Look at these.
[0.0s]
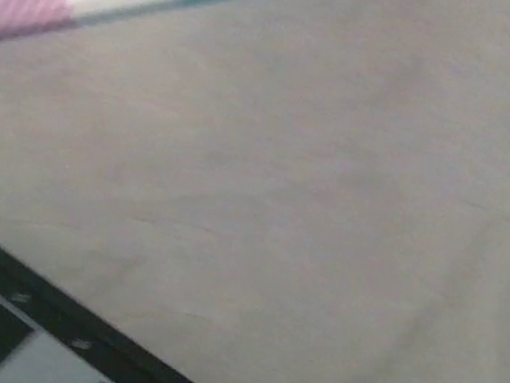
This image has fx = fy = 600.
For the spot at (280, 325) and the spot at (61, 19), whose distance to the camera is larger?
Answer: The spot at (61, 19)
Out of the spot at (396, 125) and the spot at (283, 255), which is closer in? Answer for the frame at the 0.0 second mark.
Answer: The spot at (283, 255)
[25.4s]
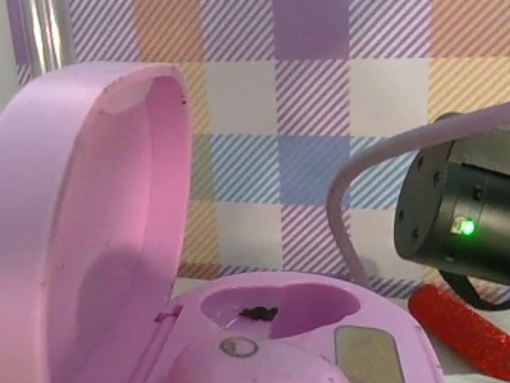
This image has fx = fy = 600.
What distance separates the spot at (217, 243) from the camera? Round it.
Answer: 80 cm
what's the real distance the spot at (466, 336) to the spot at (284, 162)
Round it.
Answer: 32 cm
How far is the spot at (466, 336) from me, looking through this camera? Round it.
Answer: 51 cm
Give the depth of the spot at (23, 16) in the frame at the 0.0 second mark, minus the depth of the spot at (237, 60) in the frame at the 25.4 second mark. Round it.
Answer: -23 cm
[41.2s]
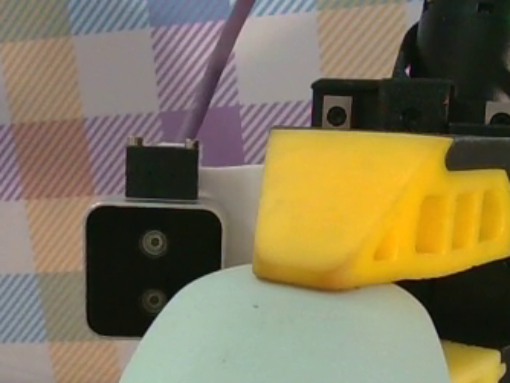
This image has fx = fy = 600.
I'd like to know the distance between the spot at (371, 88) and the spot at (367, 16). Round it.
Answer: 46 cm
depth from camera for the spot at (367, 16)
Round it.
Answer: 60 cm
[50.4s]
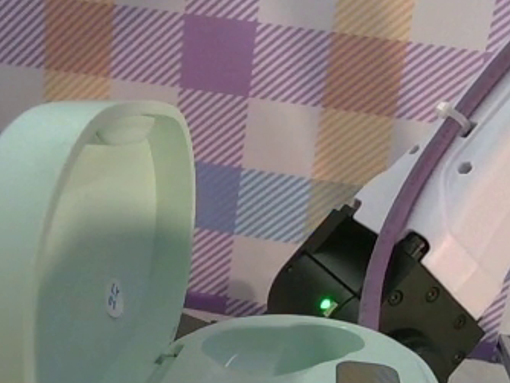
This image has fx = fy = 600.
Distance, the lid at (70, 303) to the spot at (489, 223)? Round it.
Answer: 20 cm
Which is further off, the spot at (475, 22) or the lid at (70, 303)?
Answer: The spot at (475, 22)
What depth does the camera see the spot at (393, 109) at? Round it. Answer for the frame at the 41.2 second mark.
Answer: 17 cm
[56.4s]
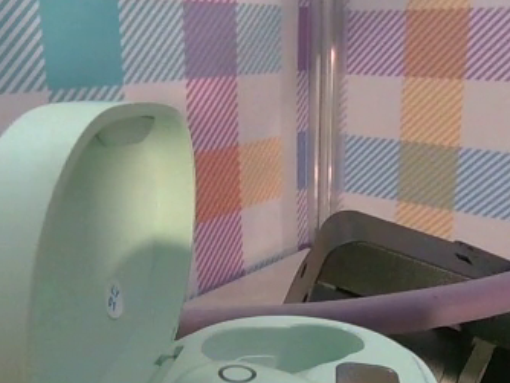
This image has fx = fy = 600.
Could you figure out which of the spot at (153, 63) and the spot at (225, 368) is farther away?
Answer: The spot at (153, 63)
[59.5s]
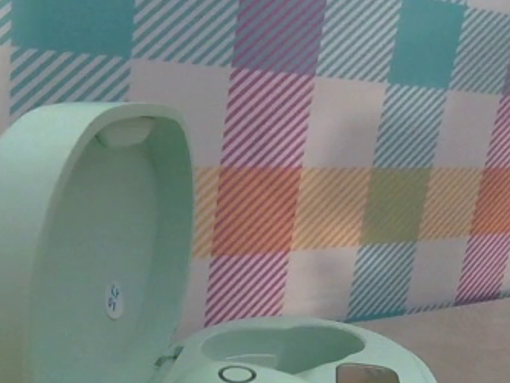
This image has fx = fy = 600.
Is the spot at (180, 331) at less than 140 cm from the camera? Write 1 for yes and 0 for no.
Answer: 1
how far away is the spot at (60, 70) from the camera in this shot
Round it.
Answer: 46 cm
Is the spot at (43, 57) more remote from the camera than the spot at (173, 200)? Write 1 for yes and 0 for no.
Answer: 1
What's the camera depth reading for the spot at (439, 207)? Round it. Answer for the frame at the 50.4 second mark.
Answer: 24 cm
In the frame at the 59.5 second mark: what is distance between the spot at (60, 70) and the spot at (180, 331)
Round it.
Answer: 26 cm
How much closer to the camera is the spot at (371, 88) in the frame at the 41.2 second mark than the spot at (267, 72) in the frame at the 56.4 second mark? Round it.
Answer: 64 cm
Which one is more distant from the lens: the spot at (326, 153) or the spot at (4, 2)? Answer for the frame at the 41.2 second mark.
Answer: The spot at (4, 2)
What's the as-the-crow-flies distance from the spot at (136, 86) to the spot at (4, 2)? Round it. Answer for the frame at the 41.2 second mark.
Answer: 17 cm
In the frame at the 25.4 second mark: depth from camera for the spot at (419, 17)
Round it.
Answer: 64 cm
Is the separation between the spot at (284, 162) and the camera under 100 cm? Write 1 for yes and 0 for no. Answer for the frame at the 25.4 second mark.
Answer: 1
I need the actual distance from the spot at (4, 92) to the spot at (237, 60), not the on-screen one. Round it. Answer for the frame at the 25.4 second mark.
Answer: 28 cm
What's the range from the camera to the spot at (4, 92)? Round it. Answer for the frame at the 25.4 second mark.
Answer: 73 cm
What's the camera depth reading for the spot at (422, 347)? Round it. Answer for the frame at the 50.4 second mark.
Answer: 23 cm
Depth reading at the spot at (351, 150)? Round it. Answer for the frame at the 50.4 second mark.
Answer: 73 cm
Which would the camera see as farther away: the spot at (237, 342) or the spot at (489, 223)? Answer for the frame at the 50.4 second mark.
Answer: The spot at (489, 223)
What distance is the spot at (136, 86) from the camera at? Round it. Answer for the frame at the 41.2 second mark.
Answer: 66 cm
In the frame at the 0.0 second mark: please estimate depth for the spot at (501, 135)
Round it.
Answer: 37 cm
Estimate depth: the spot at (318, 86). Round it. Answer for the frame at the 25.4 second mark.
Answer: 70 cm
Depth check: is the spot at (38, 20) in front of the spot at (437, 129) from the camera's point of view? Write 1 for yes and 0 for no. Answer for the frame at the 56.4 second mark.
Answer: 1
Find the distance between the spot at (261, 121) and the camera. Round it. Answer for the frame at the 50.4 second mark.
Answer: 74 cm
